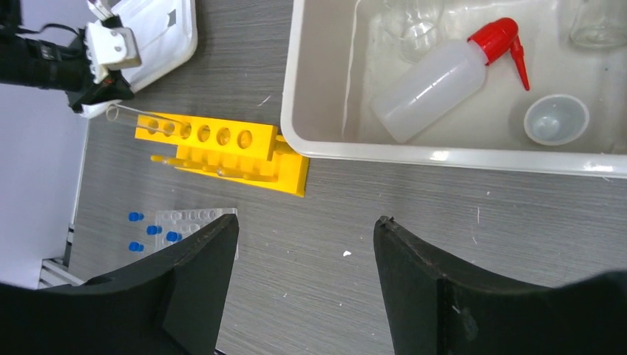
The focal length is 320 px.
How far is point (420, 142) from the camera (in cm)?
35.7
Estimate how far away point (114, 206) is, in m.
0.598
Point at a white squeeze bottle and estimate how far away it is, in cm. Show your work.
Location: (445, 78)
Opposite edges: (374, 112), (523, 50)
Apparent size = √((523 - 374)² + (112 - 50)²) = 161 px
True size ≈ 15.0 cm
Distance from the camera = focal length · true size / apparent size = 320 · 15.0 / 161 = 29.8 cm
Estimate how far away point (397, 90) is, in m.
0.322
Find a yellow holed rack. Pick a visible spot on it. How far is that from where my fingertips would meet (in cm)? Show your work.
Where the fingertips would meet: at (303, 220), depth ≈ 14.9 cm
Yellow holed rack: at (236, 151), depth ≈ 36.2 cm
Ahead = object depth - fingertip depth = 36.2 - 14.9 = 21.3 cm
Right of the fingertips ≈ -8.0 cm
Down from the fingertips ≈ -5.2 cm
Distance = √(ahead² + right² + down²) = √(21.3² + (-8.0)² + (-5.2)²) = 23.3 cm
